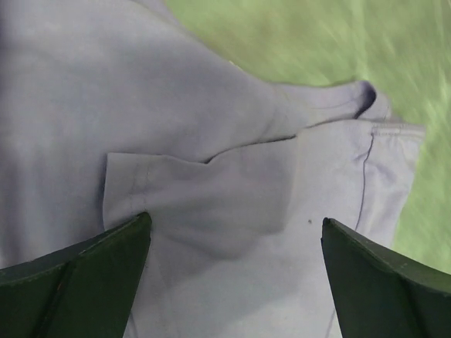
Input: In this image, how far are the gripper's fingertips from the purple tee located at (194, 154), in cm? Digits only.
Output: 4.5
